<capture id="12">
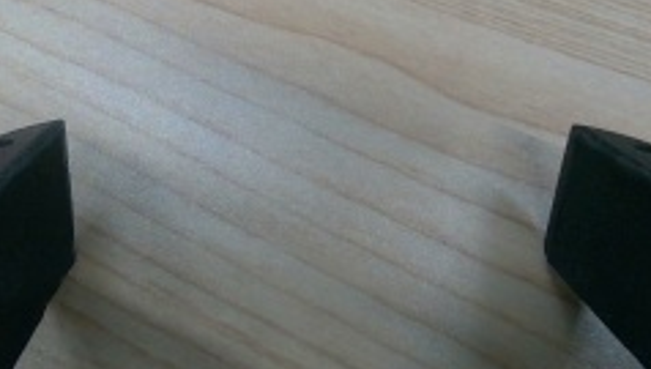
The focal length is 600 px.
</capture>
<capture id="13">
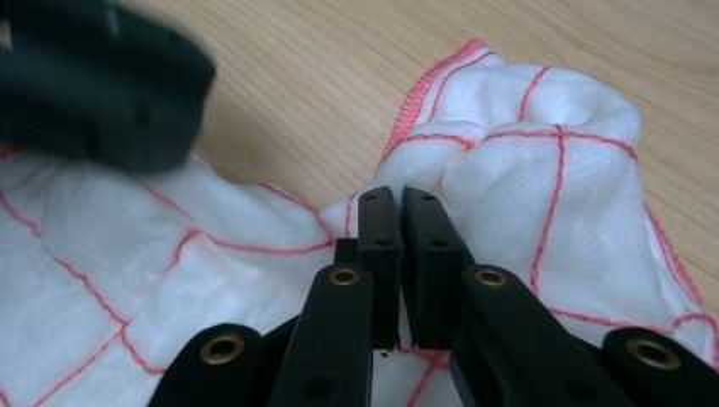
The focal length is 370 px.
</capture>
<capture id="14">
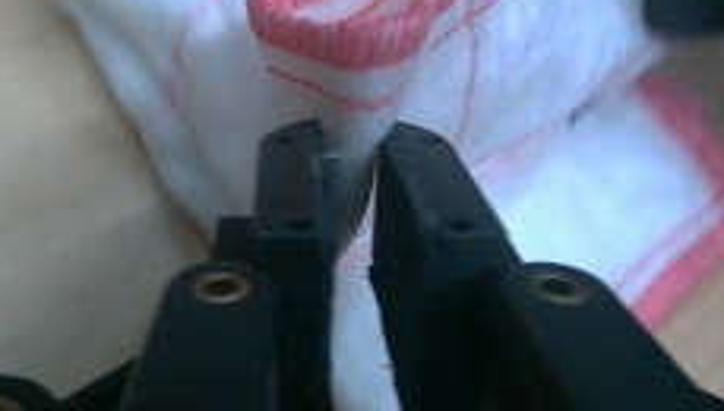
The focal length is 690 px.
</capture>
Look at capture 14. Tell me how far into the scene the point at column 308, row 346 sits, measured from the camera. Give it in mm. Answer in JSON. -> {"result_mm": 77}
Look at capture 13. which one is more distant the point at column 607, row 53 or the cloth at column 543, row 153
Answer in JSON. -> {"result": "point at column 607, row 53"}
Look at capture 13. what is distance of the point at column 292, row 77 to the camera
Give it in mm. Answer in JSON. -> {"result_mm": 173}
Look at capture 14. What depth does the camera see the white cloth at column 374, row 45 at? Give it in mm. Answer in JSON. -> {"result_mm": 92}
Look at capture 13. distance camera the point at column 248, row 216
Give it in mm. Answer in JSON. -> {"result_mm": 110}
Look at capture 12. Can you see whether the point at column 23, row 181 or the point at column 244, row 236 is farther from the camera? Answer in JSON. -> {"result": "point at column 244, row 236"}
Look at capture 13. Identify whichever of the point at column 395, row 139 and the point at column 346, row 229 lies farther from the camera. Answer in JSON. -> {"result": "point at column 395, row 139"}
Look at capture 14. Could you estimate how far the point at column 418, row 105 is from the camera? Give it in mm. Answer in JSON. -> {"result_mm": 124}
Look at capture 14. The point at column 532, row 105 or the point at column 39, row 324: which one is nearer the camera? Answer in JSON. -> {"result": "point at column 39, row 324"}
